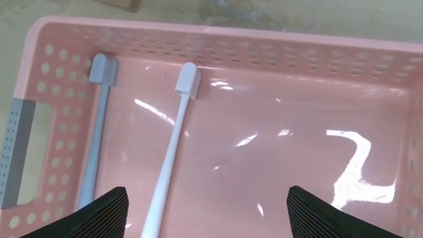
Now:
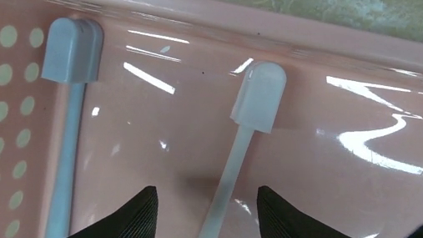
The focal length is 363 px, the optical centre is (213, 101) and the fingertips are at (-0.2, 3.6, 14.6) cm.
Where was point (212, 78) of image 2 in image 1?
[168, 79]
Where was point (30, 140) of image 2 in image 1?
[81, 114]
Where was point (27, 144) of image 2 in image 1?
[79, 116]
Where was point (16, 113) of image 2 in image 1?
[76, 96]
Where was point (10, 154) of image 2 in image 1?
[72, 117]
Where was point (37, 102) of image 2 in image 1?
[85, 95]
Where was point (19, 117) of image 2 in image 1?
[77, 99]
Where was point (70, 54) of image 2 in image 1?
[102, 68]
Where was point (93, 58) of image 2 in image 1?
[113, 74]
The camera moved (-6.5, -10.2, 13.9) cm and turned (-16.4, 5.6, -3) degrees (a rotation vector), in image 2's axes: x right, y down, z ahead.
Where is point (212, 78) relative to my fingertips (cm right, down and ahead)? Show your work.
In image 1: (168, 79)
Lens distortion: small
With the camera's turn undone = (168, 79) rotated by (16.4, -5.6, 3) degrees = (131, -35)
Disparity in y = -35 - 78 = -113 px
Pixels from centre = -35 - 101 = -136 px
Depth = (focal length * move down - pixels from centre * move ahead) / disparity = (363 * (-10.2) - (-136) * 13.9) / (-113) = (-3702.6 - (-1890.4)) / (-113) = -1812.2 / (-113) = 16.0 cm
Right of the camera = (x - centre x) * depth / focal length = (212 - 213) * 16.0 / 363 = 0.0 cm
Down from the camera = (y - centre y) * depth / focal length = (78 - 101) * 16.0 / 363 = -1.0 cm
From the fingertips = (right, down, depth) - fingertips = (0.0, -1.0, 16.0) - (-0.2, 3.6, 14.6) = (0.2, -4.6, 1.4) cm
Between the fingers? no
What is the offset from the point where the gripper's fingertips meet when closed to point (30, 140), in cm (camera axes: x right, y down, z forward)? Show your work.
In image 1: (81, 114)
Lens distortion: small
With the camera's turn undone = (81, 114) rotated by (16.4, -5.6, 3) degrees = (36, -2)
Disparity in y = -2 - 140 = -142 px
Pixels from centre = -2 - 101 = -103 px
Depth = (focal length * move down - pixels from centre * move ahead) / disparity = (363 * (-10.2) - (-103) * 13.9) / (-142) = (-3702.6 - (-1431.7)) / (-142) = -2270.9 / (-142) = 16.0 cm
Right of the camera = (x - centre x) * depth / focal length = (30 - 213) * 16.0 / 363 = -8.1 cm
Down from the camera = (y - centre y) * depth / focal length = (140 - 101) * 16.0 / 363 = 1.7 cm
From the fingertips = (right, down, depth) - fingertips = (-8.1, 1.7, 16.0) - (-0.2, 3.6, 14.6) = (-7.9, -1.9, 1.4) cm
Between the fingers? no
